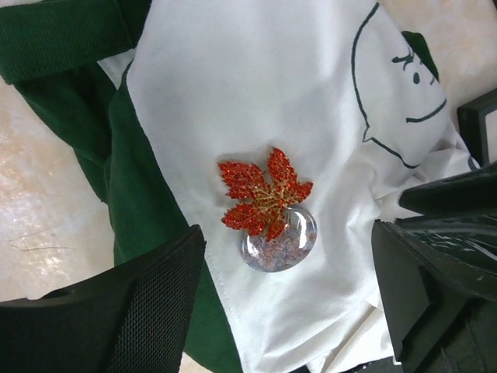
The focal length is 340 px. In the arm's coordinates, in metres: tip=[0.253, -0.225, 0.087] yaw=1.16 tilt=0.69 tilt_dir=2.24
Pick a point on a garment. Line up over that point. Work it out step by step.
Garment: pixel (248, 75)
Spot straight below the gripper: (276, 214)
Gap right in the picture ≈ -0.009 m
Gap up in the picture ≈ 0.067 m
Picture right, in the arm's axes = (cos(yaw), sin(yaw)) = (cos(1.16), sin(1.16)) = (0.399, 0.917)
Picture up, in the arm's axes = (-sin(yaw), cos(yaw)) = (-0.917, 0.399)
Move = gap right * picture right + gap up * picture up = -0.009 * (0.399, 0.917) + 0.067 * (-0.917, 0.399) = (-0.065, 0.018) m
New position = tip + move = (0.253, -0.225) + (-0.065, 0.018) = (0.188, -0.207) m
Length of the move = sqrt((-0.065)^2 + 0.018^2) = 0.067 m
Lined up before the move (within 0.02 m)? 0.067 >= 0.02, so no
